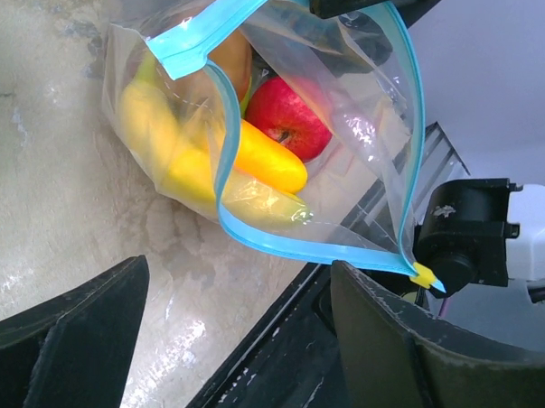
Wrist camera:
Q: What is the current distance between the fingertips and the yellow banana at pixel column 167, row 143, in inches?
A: 4.6 inches.
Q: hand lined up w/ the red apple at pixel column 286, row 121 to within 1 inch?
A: No.
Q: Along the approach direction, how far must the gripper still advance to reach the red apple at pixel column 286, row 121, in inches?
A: 7.2 inches.
